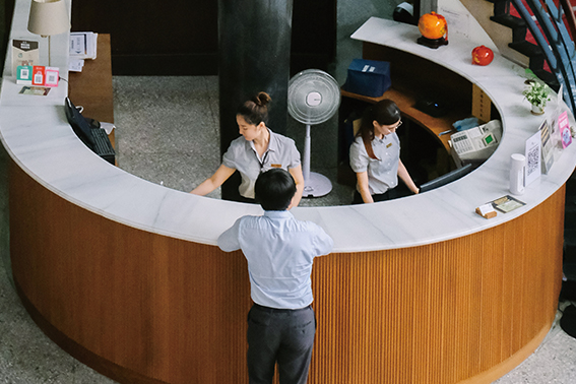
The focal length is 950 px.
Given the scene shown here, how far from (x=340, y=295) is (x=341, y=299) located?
2cm

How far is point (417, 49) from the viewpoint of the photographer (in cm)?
742

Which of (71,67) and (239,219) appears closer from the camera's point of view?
(239,219)

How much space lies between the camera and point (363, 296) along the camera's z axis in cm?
464

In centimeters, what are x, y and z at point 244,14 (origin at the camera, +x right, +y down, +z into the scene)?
(-27, -109, 585)

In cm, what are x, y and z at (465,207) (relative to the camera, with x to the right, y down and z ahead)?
(93, 8, 492)

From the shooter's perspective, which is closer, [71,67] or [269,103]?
[269,103]

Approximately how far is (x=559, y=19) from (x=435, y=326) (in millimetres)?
2969

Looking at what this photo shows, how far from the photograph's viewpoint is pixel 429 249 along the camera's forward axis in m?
4.63

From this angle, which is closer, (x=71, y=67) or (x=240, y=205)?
(x=240, y=205)

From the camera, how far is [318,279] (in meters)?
4.59

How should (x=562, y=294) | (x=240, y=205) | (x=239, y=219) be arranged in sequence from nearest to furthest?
(x=239, y=219)
(x=240, y=205)
(x=562, y=294)

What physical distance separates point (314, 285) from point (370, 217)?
0.47 meters

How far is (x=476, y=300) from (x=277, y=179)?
1.45 m

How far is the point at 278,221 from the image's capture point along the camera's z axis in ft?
13.5

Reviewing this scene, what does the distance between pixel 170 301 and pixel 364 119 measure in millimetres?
1568

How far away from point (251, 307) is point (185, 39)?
18.7 ft

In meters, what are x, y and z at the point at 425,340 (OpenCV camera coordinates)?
(0.70, 0.76, 4.81)

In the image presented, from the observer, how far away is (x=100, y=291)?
5.03 meters

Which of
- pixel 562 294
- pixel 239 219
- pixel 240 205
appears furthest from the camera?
pixel 562 294

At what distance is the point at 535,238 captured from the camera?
5119mm

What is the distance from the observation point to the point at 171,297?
4792 mm

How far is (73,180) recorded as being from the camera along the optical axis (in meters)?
5.15
